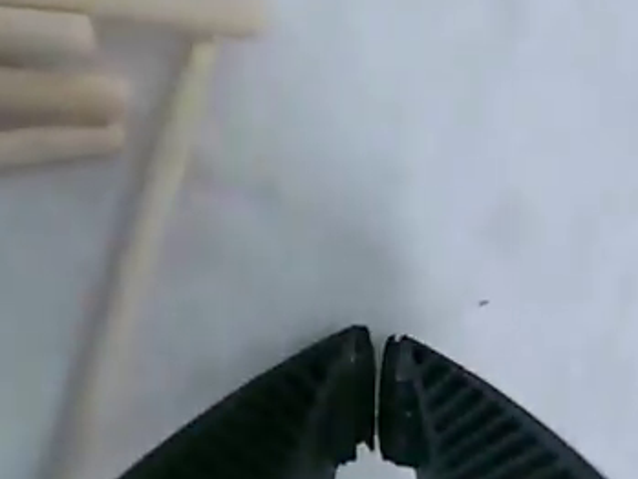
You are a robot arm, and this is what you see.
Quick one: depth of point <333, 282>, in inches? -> Depth: 5.5 in.
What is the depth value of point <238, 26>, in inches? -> It's about 5.0 in away.
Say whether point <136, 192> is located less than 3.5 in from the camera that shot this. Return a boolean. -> false
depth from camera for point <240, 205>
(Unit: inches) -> 5.3 in.
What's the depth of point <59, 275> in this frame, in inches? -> It's about 5.3 in away.
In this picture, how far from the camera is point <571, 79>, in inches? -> The depth is 5.4 in.
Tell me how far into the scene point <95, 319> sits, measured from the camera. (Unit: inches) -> Its depth is about 5.4 in.
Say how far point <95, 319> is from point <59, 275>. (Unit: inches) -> Close to 0.4 in.
